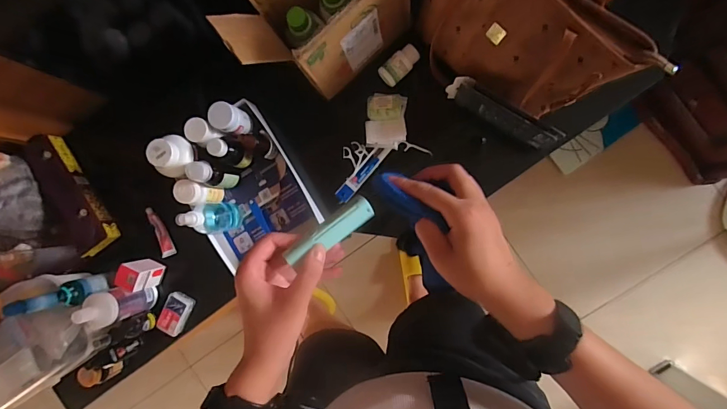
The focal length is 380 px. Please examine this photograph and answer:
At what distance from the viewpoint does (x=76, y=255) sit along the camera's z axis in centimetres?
77.4

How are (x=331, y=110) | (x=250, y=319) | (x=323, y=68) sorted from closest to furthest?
(x=250, y=319) < (x=323, y=68) < (x=331, y=110)

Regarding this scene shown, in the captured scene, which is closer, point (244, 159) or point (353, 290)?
point (244, 159)

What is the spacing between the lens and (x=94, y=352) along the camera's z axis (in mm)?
680

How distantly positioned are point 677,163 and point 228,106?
3.927ft

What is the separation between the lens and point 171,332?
74.5cm

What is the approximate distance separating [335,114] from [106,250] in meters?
0.57

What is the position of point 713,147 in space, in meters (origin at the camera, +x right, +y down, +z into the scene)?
(0.882, -0.143, 0.980)

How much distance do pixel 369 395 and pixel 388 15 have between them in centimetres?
56.1

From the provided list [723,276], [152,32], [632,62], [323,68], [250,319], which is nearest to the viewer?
[250,319]

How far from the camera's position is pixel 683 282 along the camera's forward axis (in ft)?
3.74

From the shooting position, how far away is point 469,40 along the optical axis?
607 mm

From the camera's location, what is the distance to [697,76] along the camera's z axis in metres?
0.91

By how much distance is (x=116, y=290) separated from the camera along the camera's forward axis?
0.69 m

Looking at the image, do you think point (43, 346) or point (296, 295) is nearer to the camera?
point (296, 295)

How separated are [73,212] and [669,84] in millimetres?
1392

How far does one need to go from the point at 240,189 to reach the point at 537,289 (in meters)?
0.59

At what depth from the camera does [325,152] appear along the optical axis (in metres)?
0.89

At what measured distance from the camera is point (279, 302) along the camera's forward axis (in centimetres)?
32.3

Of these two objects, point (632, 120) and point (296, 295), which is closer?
point (296, 295)

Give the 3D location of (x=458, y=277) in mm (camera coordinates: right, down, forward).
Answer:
(83, 65, 337)

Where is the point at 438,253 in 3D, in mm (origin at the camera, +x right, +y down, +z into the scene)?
(67, 45, 343)

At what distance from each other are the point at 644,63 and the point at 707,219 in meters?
0.92
